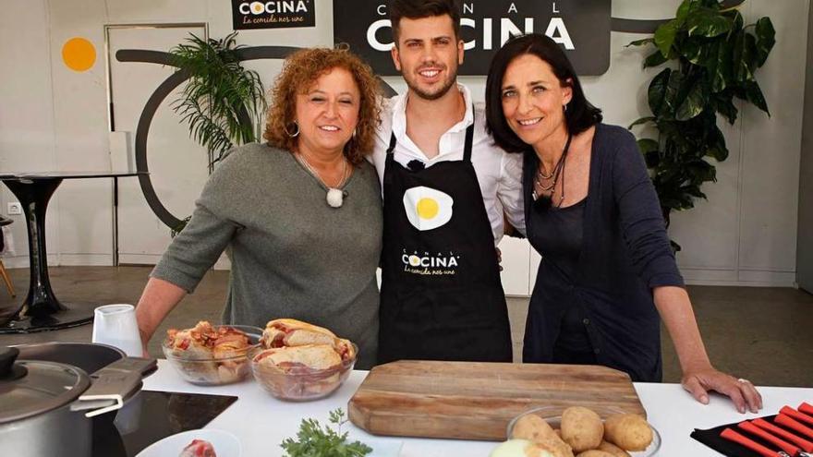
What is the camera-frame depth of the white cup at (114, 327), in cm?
133.3
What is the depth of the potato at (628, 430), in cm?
95.2
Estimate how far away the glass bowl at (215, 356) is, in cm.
136.9
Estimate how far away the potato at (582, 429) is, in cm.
93.0
